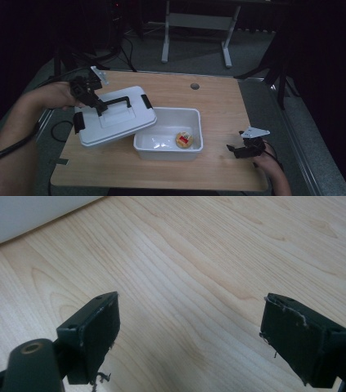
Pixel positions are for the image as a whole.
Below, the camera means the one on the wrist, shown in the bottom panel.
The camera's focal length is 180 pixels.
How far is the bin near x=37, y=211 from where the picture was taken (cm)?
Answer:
15 centimetres.
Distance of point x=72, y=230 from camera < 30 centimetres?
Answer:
yep
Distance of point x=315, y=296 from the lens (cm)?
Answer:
18 centimetres.
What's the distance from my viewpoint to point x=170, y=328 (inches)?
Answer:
About 6 inches from the camera.
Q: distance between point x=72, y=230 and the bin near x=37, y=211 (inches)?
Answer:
Just about 1 inch.
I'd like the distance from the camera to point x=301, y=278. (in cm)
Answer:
19 centimetres.
